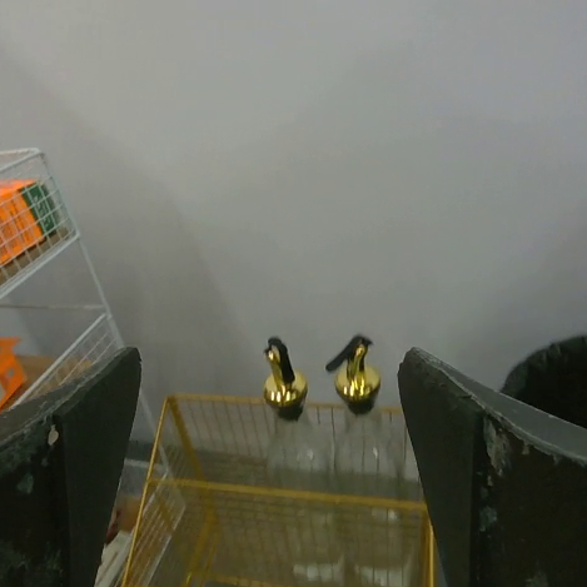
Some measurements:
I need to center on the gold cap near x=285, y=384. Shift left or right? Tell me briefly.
With respect to the fingers, the gold cap near x=285, y=384 is located on the right.
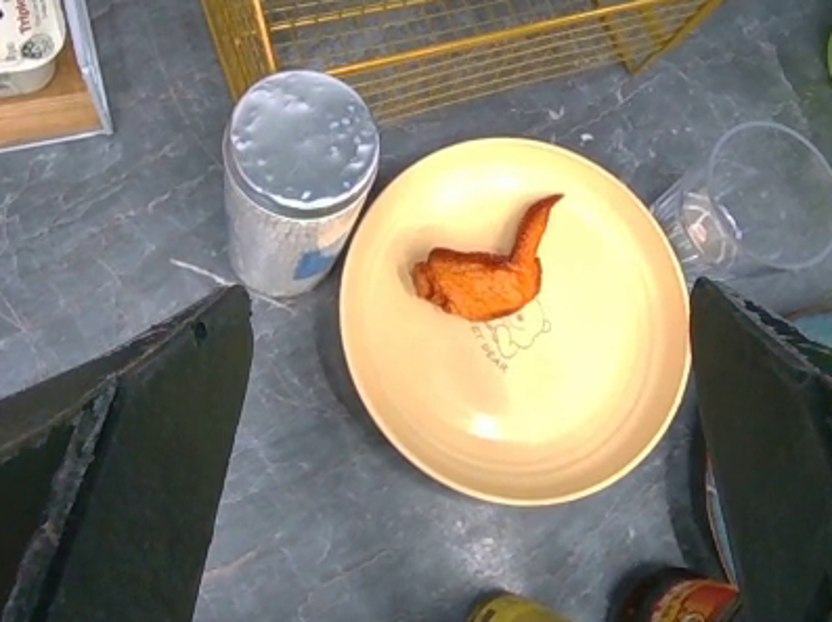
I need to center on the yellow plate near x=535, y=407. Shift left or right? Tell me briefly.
With respect to the fingers, the yellow plate near x=535, y=407 is located on the right.
